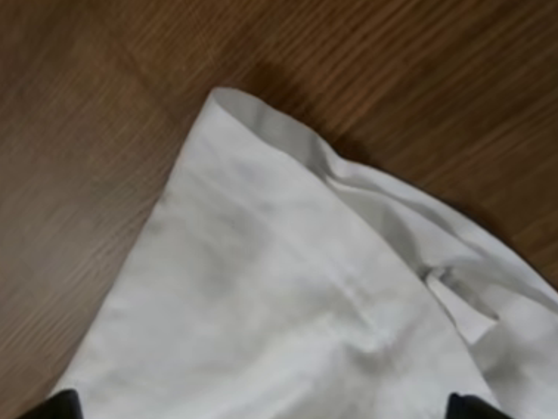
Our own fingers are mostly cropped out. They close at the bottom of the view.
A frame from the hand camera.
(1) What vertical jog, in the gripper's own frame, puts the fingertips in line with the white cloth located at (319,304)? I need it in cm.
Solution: down: 3.0
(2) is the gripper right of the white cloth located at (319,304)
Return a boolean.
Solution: false
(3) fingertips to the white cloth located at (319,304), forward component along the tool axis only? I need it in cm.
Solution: 8.9
